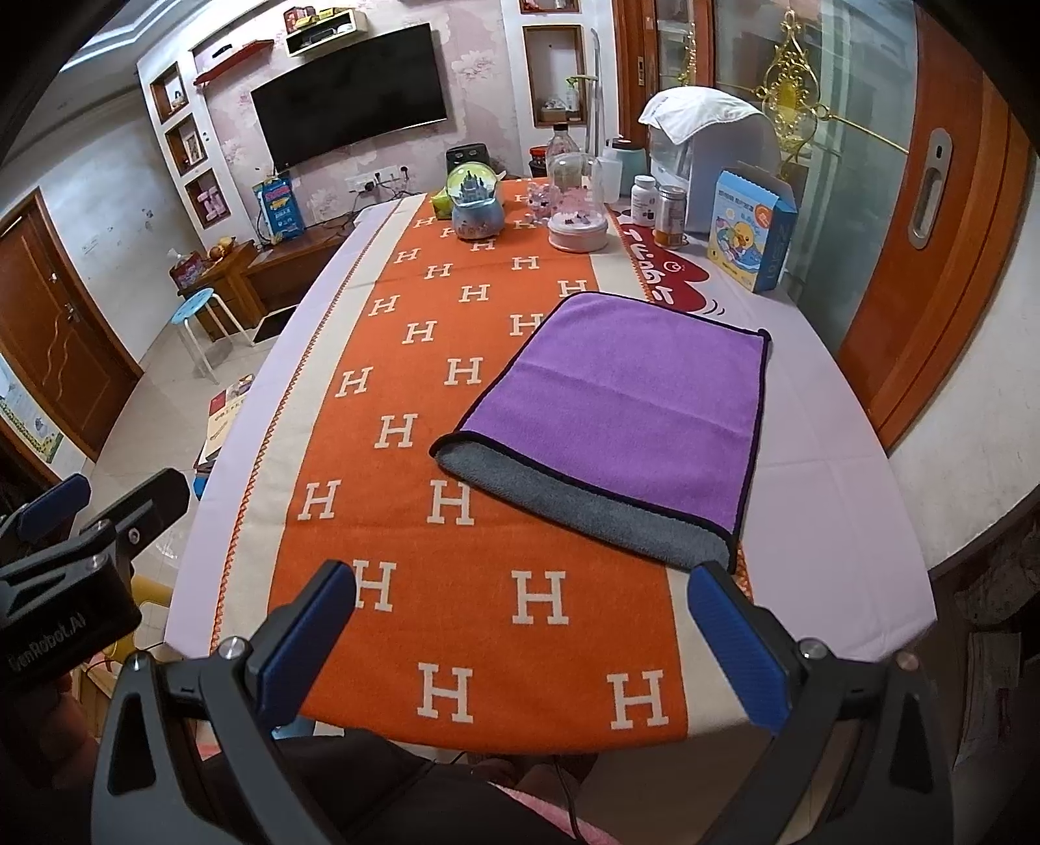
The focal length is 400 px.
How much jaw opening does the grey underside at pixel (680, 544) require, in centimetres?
I'd put it at 3.6 cm.
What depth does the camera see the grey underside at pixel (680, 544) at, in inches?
The grey underside at pixel (680, 544) sits about 12.0 in away.
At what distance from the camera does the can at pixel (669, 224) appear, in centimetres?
58.4 cm.
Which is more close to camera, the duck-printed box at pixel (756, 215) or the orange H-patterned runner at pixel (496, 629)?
the orange H-patterned runner
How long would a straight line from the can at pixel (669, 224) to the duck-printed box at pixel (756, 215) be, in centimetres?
17.3 cm
